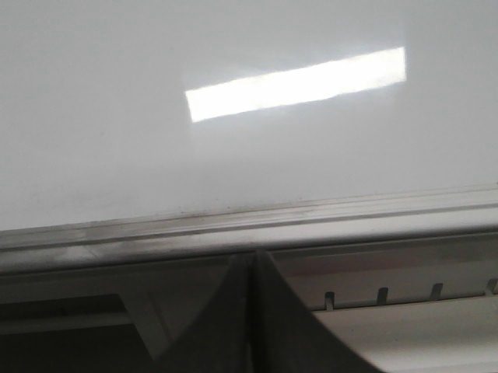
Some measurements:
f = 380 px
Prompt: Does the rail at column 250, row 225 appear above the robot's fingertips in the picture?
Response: Yes.

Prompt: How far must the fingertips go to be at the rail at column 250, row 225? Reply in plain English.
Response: From the fingertips, the distance to the rail at column 250, row 225 comes to 2.5 in.

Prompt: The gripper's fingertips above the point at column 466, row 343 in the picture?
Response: Yes.

